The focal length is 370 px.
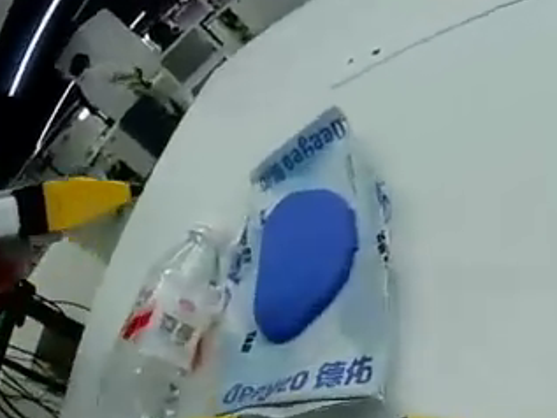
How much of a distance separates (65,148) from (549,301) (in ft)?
18.914

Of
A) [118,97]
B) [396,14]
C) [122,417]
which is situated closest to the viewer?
[122,417]

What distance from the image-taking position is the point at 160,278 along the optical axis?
0.249 metres

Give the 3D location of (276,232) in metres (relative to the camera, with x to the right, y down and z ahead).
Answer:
(-0.001, 0.016, 0.257)

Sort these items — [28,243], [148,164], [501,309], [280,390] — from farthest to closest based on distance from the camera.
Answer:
[148,164]
[28,243]
[280,390]
[501,309]

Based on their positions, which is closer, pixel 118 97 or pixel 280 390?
pixel 280 390

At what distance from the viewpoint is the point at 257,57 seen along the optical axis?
743mm

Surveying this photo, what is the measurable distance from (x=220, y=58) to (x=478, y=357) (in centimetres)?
294.2

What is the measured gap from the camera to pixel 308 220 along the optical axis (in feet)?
0.785

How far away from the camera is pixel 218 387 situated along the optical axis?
0.199 metres

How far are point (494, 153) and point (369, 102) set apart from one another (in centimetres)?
14.6

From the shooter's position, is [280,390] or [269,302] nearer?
[280,390]

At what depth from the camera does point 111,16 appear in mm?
4615

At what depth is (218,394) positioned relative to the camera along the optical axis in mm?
192

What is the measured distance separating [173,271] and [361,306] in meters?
0.140

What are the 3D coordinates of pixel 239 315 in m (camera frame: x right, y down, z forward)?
(-0.027, 0.071, 0.243)

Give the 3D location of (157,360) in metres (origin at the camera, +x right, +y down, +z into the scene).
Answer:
(-0.083, 0.098, 0.222)

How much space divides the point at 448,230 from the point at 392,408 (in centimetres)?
9.2

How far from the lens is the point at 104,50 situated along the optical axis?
469.6 centimetres

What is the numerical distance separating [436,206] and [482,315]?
0.233 feet

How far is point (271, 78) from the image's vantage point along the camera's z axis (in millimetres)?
563

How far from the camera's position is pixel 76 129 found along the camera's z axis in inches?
187.01
